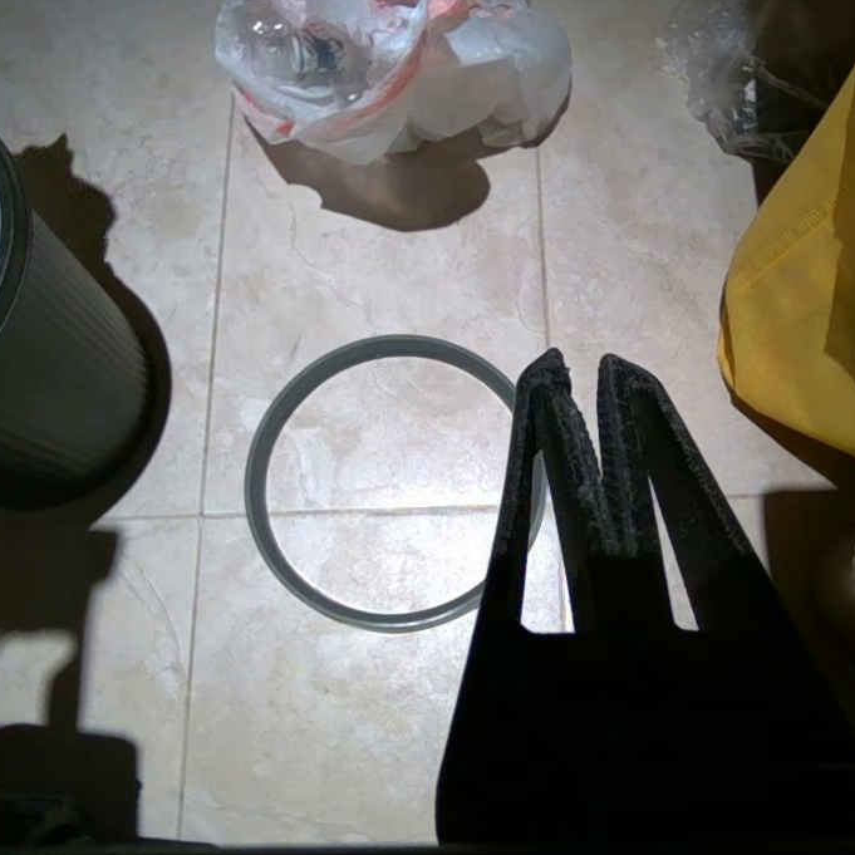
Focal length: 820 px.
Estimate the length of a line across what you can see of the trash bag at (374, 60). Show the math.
Actual size ≈ 38.3 cm
Opposite edges: (219, 60), (570, 60)
Size in the image = 570 - 219 = 351 px
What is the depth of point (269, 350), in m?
0.843
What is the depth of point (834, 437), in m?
0.811
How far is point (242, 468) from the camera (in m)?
0.793
